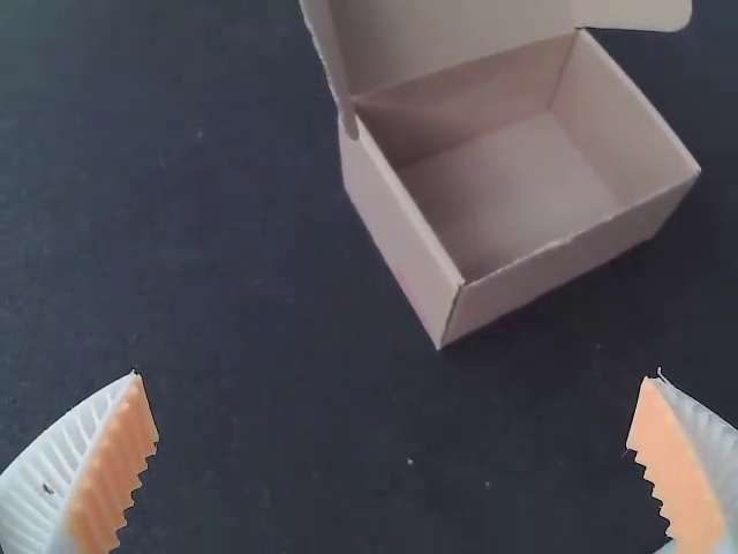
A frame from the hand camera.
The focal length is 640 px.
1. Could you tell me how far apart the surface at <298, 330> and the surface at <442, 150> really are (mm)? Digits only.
158
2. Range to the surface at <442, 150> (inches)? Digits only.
16.9
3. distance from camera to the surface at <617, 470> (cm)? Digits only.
35.2
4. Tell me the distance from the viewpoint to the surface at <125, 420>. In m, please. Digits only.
0.110
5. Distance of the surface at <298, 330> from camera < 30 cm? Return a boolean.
False
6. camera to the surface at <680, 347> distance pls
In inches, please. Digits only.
15.2
